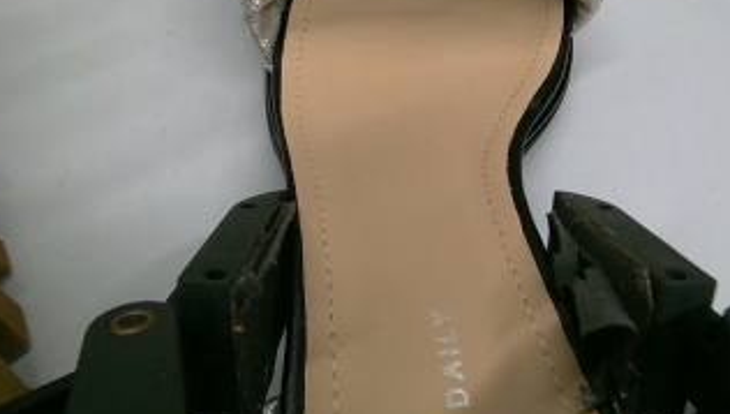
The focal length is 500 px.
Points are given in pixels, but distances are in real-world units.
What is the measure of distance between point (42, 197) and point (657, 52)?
0.606ft

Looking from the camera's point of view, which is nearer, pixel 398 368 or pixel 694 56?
pixel 398 368

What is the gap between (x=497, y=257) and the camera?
0.304ft

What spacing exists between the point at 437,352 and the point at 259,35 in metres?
0.093

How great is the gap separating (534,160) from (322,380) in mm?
94

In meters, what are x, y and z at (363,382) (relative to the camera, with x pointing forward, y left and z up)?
(0.077, 0.000, -0.027)

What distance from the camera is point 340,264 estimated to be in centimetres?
8.6

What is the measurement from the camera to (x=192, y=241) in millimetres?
128

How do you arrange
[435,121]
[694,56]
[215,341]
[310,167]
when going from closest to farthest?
[215,341], [310,167], [435,121], [694,56]

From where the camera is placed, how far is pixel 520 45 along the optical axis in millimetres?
136

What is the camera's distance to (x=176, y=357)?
6.1 centimetres

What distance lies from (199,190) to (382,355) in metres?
0.076

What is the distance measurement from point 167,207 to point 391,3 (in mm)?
82

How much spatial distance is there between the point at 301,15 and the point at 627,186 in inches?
4.00

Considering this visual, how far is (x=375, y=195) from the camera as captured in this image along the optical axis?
4.05 inches

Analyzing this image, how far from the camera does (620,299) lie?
0.241 feet

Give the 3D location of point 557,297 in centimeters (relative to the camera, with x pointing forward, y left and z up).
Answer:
(7.5, -2.9, -1.4)

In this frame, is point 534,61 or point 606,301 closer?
point 606,301

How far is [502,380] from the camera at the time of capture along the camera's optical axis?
3.05 inches

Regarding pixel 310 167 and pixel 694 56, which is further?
pixel 694 56

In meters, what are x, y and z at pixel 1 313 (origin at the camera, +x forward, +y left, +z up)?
(0.109, 0.078, -0.023)

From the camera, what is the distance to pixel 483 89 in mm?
128

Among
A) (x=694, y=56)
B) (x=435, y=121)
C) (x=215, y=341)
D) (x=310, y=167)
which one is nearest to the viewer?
(x=215, y=341)
